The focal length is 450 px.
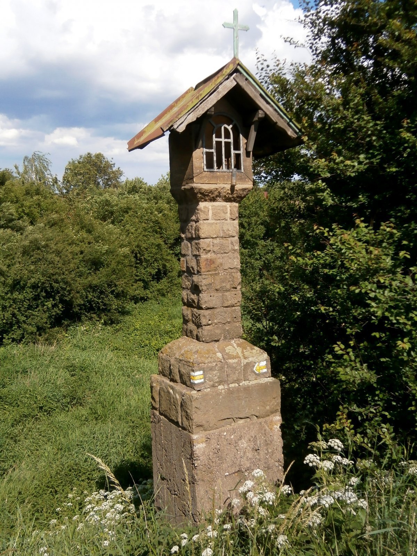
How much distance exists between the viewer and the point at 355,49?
5.52 m

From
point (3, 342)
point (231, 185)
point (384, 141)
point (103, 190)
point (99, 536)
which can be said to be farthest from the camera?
point (103, 190)

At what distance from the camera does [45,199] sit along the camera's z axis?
52.4 feet

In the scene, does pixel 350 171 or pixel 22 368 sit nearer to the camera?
pixel 350 171

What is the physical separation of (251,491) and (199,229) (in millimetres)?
2019

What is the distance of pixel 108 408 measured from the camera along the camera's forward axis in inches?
311

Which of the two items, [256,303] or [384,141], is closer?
[384,141]

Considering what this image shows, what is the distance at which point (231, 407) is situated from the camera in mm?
3676

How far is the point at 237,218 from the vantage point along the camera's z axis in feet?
13.1

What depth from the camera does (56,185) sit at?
27.3 m

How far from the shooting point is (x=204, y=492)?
3490 millimetres

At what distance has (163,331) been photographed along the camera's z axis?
12195 mm

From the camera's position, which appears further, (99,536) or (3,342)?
(3,342)

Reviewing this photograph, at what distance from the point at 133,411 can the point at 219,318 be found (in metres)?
4.58

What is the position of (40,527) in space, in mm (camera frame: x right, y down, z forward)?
(-1837, 2736, 4879)

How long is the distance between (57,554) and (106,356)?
24.7 feet

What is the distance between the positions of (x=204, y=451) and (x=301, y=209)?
3799mm

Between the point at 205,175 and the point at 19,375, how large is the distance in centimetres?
684

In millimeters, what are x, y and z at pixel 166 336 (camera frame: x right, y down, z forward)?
(-1120, 1570, 12008)

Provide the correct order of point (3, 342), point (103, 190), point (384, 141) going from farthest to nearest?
point (103, 190) → point (3, 342) → point (384, 141)

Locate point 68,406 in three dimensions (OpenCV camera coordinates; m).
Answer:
(-2.53, 2.33, 8.06)

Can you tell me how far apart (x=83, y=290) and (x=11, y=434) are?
246 inches

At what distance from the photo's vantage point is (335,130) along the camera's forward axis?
5281 millimetres
